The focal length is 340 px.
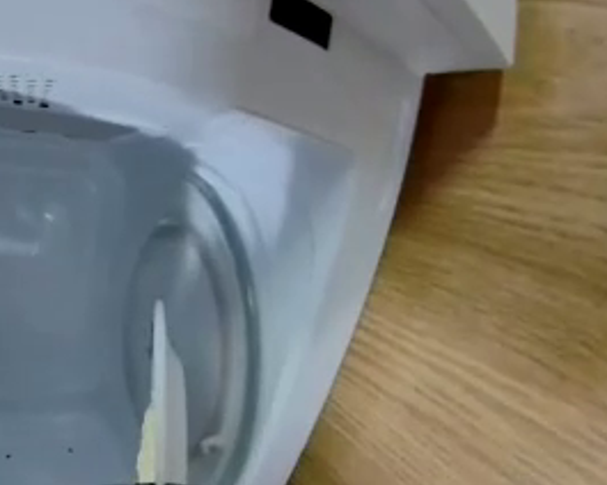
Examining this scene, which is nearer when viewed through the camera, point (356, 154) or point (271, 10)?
point (271, 10)

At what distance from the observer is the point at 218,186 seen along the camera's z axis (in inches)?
7.09

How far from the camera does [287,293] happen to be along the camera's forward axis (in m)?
0.147

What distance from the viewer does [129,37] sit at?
71mm

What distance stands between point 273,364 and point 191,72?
116 mm

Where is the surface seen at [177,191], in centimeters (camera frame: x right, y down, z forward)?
(-7.8, -3.6, 21.7)

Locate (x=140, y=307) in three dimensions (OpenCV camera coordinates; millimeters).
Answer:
(-131, 51, 260)

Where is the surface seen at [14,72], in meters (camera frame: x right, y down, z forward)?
(-0.064, -0.047, 0.064)

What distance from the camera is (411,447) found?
147 mm

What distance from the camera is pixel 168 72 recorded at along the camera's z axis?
0.079m

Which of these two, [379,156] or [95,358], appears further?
[95,358]

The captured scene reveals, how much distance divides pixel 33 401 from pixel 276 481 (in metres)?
0.284

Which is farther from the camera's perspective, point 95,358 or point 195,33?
point 95,358

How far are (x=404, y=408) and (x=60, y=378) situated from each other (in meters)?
0.328

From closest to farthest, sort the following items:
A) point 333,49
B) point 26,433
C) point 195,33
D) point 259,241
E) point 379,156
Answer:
1. point 195,33
2. point 333,49
3. point 379,156
4. point 259,241
5. point 26,433

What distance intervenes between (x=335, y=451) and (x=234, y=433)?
0.192 feet

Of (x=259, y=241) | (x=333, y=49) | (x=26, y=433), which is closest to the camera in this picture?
(x=333, y=49)

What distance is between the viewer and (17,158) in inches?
9.17

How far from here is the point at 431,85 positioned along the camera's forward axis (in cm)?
16.5

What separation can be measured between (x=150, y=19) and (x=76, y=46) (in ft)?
0.061

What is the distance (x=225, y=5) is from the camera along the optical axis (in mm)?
85

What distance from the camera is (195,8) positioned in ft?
0.261

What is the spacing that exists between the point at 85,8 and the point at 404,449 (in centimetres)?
19.3
